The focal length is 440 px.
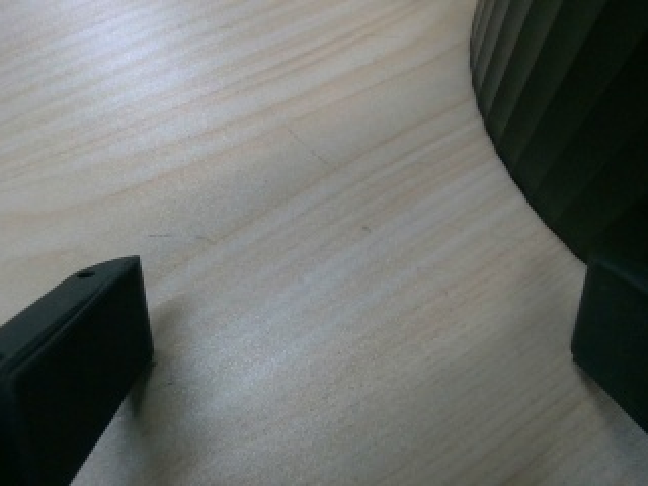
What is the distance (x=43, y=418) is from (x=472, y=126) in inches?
4.71

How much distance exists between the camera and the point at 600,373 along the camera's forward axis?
0.080 metres

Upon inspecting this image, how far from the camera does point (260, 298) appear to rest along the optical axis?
10.4 cm

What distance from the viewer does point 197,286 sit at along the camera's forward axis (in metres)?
0.105

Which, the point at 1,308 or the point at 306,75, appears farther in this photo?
the point at 306,75

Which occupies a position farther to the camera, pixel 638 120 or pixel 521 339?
pixel 521 339

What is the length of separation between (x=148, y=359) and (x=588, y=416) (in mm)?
94

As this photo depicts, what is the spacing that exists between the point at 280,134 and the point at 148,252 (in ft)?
0.158

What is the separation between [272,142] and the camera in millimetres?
124

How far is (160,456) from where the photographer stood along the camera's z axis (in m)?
0.089

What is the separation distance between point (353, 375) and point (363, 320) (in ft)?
0.041

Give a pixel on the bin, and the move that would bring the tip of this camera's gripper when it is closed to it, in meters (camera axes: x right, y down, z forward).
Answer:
(630, 112), offset (0.044, -0.031, -0.037)

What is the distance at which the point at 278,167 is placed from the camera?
0.120 meters

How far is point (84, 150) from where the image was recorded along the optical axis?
123mm

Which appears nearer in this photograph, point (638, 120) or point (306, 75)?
point (638, 120)

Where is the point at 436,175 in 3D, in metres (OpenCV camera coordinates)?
(0.030, -0.018, 0.119)

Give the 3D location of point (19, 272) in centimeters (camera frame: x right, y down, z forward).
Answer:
(-7.4, 0.7, 10.7)

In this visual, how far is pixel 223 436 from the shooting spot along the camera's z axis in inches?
3.55
